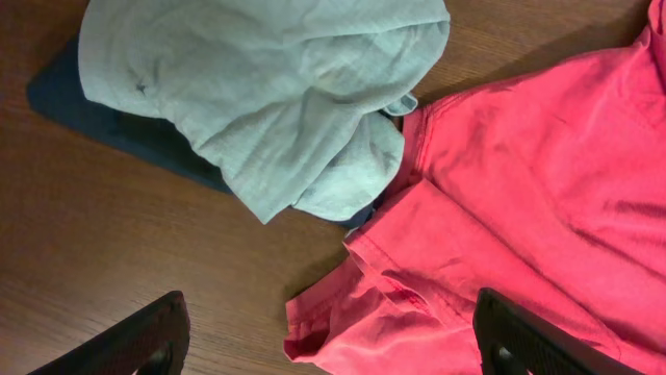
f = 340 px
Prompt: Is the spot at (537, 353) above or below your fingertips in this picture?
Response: The spot at (537, 353) appears below the fingertips in the picture.

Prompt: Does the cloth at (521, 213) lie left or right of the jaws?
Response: Hmm, right.

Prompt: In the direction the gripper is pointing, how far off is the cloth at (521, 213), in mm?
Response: 166 millimetres forward.

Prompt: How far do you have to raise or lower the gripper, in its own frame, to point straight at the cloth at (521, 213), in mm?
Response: Move the gripper 66 millimetres down.

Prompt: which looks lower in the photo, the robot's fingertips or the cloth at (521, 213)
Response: In the photo, the robot's fingertips appear lower than the cloth at (521, 213).

